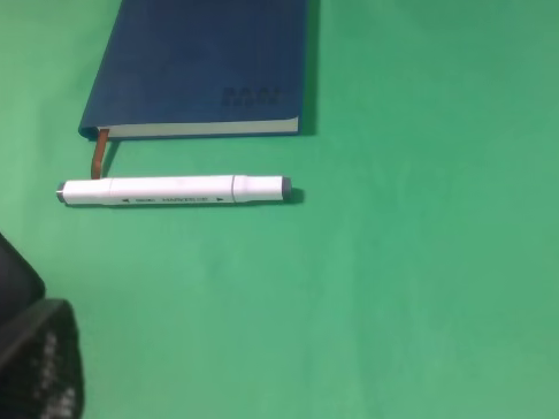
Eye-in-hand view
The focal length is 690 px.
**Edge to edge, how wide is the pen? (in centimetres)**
1.8 cm or so.

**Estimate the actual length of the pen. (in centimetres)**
I'd guess 15.2 cm.

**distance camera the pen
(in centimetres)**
Depth: 44.5 cm.

